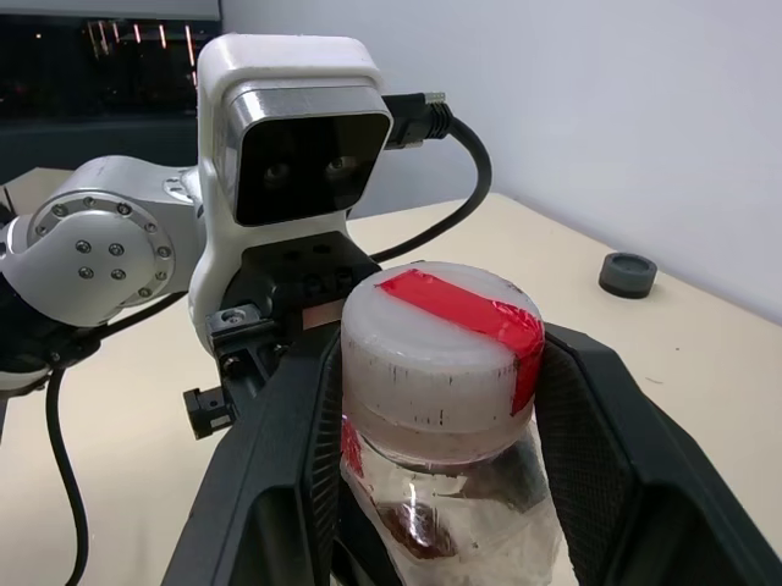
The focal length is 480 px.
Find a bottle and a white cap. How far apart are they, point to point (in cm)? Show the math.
Bottle: pixel (444, 473), depth ~ 8.9 cm
White cap: pixel (428, 383), depth ~ 7.7 cm
Gap in the image plane ~ 1.9 cm
Depth gap = 8.9 - 7.7 = 1.2 cm
Distance = sqrt(gap in the image plane**2 + depth gap**2) = sqrt(1.9**2 + 1.2**2) = 2.2 cm
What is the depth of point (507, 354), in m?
0.08
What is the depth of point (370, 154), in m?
0.13
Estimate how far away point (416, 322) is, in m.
0.09
